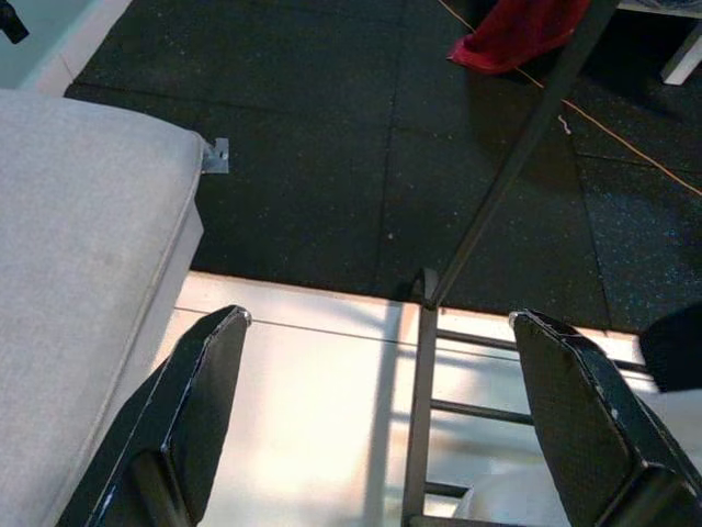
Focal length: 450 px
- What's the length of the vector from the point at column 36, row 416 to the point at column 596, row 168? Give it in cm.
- around 113.6 centimeters
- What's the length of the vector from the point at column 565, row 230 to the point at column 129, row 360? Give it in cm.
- around 84.8 centimeters
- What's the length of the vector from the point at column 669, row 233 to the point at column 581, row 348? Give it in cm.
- around 104.8 centimeters
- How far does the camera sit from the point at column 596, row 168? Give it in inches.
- around 41.3 inches
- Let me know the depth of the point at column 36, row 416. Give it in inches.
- around 14.0 inches
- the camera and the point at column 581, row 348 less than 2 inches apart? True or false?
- false
